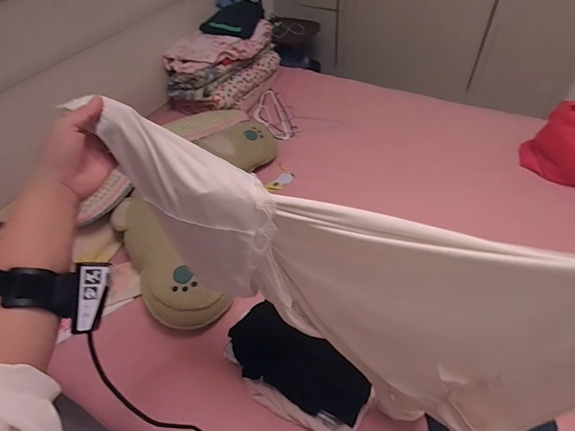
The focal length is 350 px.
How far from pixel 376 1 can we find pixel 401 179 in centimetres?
116.0

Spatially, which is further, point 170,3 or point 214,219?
point 170,3

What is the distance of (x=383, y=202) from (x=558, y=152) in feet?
2.36

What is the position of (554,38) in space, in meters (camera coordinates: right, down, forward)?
(1.257, -0.832, 1.654)

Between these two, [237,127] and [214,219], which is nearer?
[214,219]

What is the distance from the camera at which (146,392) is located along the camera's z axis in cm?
87.1

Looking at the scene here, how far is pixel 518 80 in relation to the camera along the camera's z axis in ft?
6.08

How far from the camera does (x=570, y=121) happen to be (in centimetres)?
110.0

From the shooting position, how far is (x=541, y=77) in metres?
1.78

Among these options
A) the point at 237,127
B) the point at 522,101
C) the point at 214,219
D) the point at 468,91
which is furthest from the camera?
the point at 468,91

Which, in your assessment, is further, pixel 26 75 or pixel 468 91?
pixel 468 91

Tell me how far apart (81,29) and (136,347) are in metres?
1.21

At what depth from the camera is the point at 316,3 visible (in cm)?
221.1

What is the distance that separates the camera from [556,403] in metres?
0.48

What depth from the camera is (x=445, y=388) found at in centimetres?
59.1

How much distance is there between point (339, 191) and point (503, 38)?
3.861 ft

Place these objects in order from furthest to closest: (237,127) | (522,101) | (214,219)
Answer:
(522,101)
(237,127)
(214,219)

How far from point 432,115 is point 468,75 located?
2.093 feet

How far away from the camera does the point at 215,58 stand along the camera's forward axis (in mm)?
1525

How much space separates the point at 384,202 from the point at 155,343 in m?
1.21

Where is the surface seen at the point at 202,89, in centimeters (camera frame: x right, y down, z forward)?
(-37.8, -55.7, 155.7)

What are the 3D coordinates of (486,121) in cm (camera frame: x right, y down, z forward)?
(87.6, -41.6, 154.7)

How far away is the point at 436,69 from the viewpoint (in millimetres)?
2127
